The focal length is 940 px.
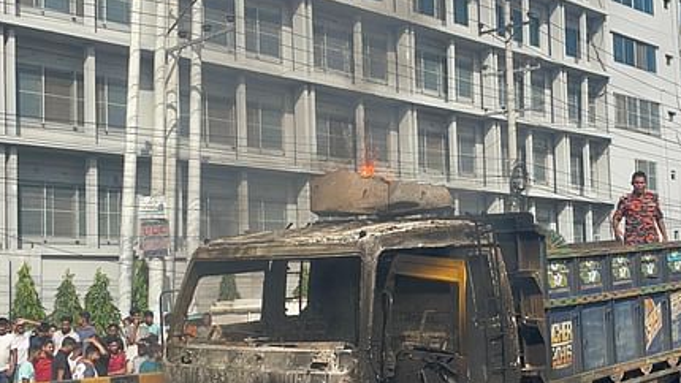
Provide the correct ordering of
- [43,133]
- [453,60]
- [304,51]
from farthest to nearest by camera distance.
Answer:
[453,60] > [304,51] > [43,133]

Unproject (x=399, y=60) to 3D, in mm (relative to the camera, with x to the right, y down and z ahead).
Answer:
(2427, -5276, 38302)

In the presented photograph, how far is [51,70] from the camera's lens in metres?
28.3

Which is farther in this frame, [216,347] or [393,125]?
[393,125]

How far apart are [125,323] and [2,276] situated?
11.1m

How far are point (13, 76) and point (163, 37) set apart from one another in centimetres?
701

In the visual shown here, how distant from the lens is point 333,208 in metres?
8.68

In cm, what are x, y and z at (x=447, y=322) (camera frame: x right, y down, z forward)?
(80, 98, 696)

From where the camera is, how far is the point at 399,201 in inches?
348

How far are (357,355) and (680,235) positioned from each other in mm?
47803

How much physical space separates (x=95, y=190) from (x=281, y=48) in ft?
26.5

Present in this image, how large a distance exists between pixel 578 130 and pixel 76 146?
25.8 m

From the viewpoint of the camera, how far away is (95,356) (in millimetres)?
11266

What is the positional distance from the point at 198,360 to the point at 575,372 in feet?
9.98

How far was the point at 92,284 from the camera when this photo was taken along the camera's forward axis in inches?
1092

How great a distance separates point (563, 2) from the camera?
44599 millimetres

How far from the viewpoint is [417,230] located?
273 inches

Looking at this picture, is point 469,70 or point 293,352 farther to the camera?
point 469,70

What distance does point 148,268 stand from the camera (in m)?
25.1

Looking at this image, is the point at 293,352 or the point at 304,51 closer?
the point at 293,352

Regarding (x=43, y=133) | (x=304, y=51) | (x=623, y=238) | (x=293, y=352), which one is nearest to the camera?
(x=293, y=352)

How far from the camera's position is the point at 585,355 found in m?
7.70

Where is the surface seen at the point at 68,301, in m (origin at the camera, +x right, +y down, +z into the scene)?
(-7.40, 3.03, 26.43)
